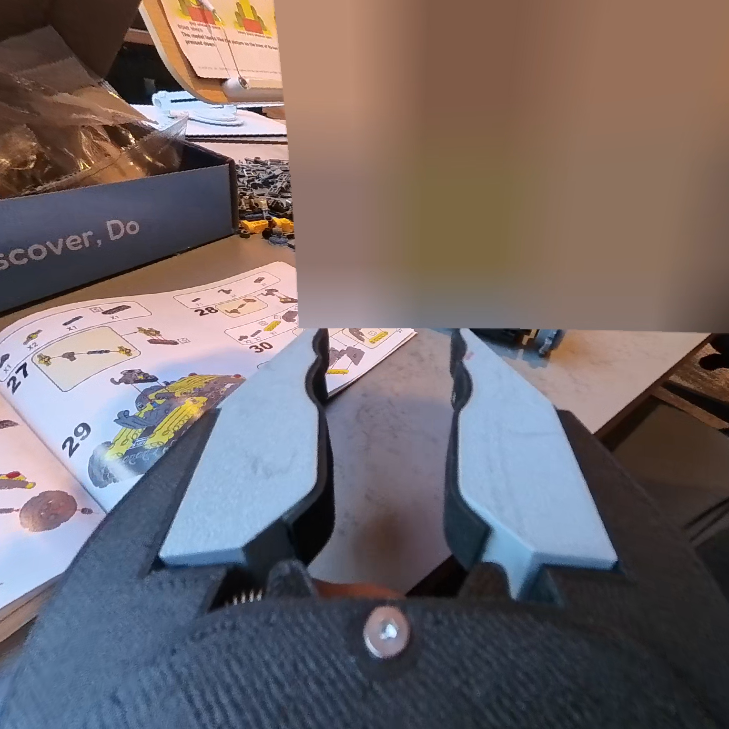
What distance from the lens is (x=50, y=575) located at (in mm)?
115

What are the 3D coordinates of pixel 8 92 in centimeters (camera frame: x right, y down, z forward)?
(-18.0, -13.9, 21.0)

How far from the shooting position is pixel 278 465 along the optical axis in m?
0.079

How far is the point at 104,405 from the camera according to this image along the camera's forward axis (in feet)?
0.530

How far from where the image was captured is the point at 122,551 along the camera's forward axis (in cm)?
6.6

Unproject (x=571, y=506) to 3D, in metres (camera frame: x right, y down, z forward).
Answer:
(0.038, 0.026, 0.067)

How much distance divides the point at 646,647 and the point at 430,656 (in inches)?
1.18

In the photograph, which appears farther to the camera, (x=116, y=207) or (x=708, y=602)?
(x=116, y=207)

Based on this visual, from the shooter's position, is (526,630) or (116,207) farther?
(116,207)

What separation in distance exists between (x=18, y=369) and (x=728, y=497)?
0.454 metres

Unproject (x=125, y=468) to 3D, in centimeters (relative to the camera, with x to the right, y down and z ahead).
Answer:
(-8.6, 3.8, 14.6)

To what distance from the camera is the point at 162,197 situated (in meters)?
0.259

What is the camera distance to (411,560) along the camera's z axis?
0.141m

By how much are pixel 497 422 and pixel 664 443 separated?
1.123 ft

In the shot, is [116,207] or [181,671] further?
[116,207]

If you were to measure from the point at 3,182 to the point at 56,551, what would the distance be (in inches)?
7.94

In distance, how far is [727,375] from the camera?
1.480 meters

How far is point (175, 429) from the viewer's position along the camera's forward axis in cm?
15.5

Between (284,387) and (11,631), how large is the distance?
0.333ft

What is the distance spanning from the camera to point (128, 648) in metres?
0.054

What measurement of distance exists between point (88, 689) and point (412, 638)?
4.1 centimetres
